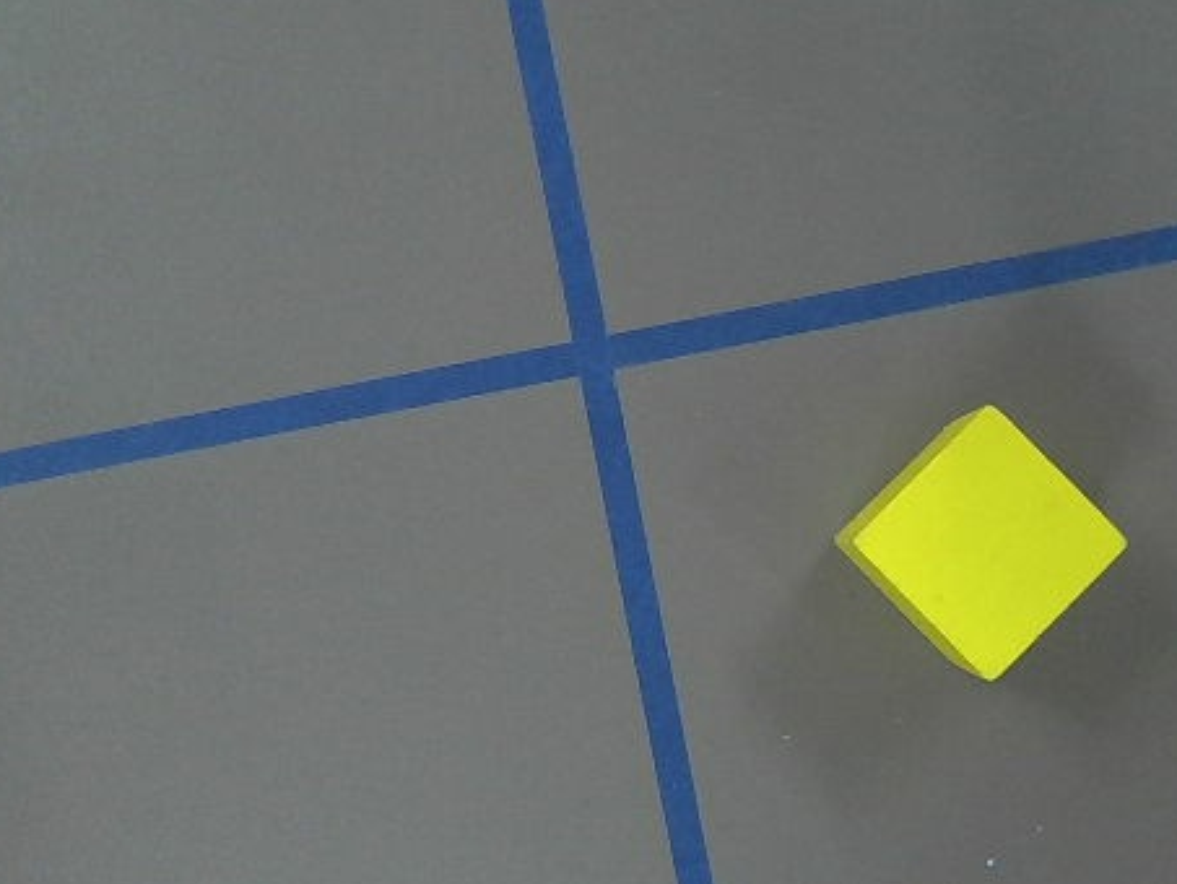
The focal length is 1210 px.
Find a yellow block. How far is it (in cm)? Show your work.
Position in the image: (983, 542)
Edges: (908, 465), (1056, 618)
Span in the image = √((1056 - 908)² + (618 - 465)²) = 213 px
True span ≈ 5.2 cm
Distance from the camera = focal length × true span / span in the image = 1210 × 5.2 / 213 = 29.5 cm
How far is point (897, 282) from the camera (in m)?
0.345
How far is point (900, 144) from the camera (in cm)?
34.4
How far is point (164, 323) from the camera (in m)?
0.342
